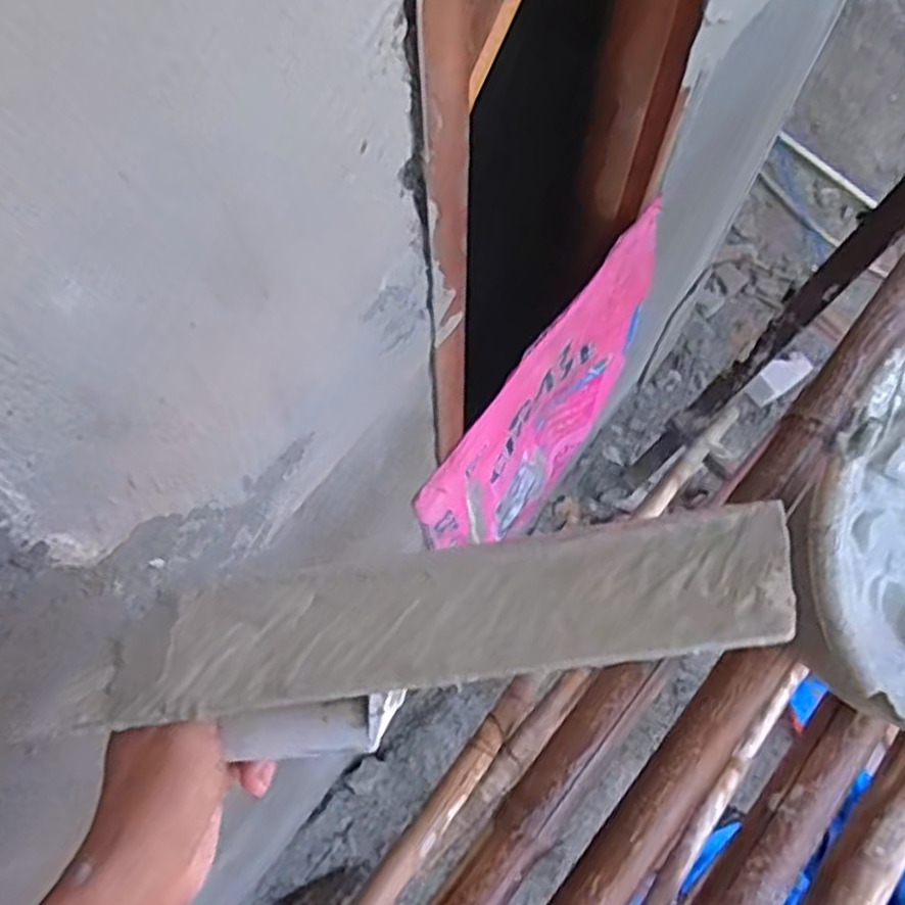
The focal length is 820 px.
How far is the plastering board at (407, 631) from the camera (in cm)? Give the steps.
Opposite edges: (103, 694), (792, 590)
Real size ≈ 26.5 cm
Size in the image = sqrt((792 - 103)^2 + (694 - 590)^2) = 697 px
Distance from the camera = focal length * real size / size in the image = 820 * 26.5 / 697 = 31.2 cm
